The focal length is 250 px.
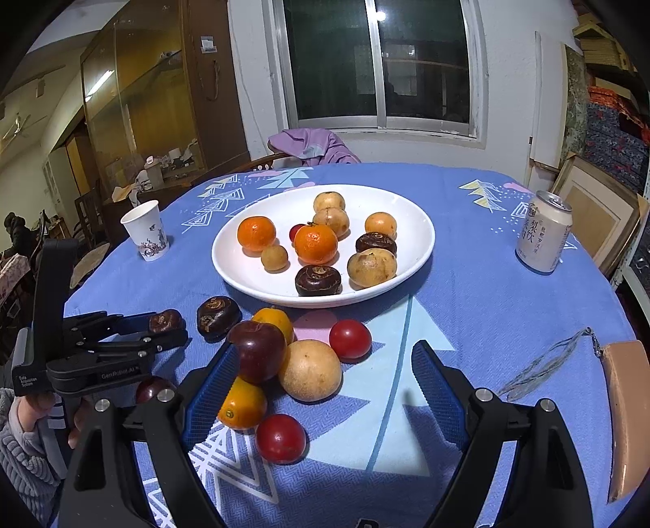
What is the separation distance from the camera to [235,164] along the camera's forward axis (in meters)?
1.26

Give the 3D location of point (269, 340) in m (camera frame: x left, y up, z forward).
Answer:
(0.034, -0.038, 0.143)

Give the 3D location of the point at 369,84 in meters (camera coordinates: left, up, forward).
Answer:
(-0.240, 1.088, 1.093)

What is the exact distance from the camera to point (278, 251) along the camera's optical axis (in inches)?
10.12

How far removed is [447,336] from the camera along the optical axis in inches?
7.50

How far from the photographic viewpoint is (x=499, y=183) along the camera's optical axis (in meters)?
0.43

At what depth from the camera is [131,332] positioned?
199 millimetres

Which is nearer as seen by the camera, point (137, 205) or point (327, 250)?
point (327, 250)

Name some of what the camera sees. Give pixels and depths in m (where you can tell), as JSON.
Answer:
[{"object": "dark water chestnut", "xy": [165, 320]}, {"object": "cord", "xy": [547, 369]}, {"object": "drink can", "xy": [542, 232]}, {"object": "paper cup", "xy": [146, 230], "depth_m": 0.309}, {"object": "dark plum", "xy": [260, 349], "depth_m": 0.139}, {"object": "white oval plate", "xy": [410, 211], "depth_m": 0.304}]

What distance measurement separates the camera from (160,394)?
67mm

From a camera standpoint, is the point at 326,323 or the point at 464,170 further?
the point at 464,170

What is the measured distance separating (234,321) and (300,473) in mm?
144

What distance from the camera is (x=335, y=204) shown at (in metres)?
0.33

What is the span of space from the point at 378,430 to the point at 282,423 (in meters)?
0.06

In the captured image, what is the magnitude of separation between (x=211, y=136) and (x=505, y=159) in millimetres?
1580

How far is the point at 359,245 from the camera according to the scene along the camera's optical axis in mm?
260

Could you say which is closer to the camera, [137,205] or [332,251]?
[332,251]

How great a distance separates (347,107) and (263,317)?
58.05 inches
